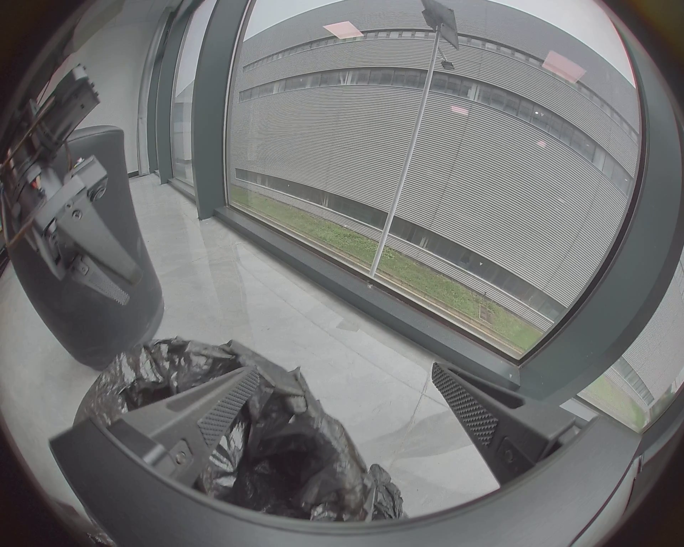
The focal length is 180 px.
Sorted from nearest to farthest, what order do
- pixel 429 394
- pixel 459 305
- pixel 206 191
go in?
pixel 429 394
pixel 459 305
pixel 206 191

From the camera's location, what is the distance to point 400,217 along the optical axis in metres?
0.434

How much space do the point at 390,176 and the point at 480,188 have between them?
20.3 centimetres

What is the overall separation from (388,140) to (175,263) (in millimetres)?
759

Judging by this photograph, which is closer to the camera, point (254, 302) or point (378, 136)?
point (378, 136)

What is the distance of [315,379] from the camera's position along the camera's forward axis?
33.9 centimetres

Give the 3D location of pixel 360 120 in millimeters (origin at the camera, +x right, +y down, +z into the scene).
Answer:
(45, -380, 375)

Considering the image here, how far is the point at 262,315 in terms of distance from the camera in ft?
1.434

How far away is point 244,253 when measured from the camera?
62.1 centimetres

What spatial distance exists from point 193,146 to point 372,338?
3.380ft

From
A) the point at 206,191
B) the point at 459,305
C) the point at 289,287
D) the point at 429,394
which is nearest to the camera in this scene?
the point at 429,394

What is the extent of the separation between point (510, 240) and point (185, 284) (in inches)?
33.68

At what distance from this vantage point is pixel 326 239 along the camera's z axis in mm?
588

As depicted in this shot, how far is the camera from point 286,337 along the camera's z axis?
1.324ft

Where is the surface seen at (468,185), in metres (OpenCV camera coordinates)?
(0.264, -0.187, 0.318)

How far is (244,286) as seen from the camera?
1.652 feet

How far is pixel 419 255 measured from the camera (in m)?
0.445

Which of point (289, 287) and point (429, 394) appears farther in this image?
point (289, 287)

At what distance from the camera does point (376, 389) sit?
0.341 metres

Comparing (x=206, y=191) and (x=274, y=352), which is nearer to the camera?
(x=274, y=352)

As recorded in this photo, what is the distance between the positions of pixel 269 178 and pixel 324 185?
26.1 centimetres

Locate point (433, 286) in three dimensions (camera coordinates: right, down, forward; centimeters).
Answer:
(23.9, 3.2, 45.4)

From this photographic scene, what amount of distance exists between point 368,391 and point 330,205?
1.608 ft
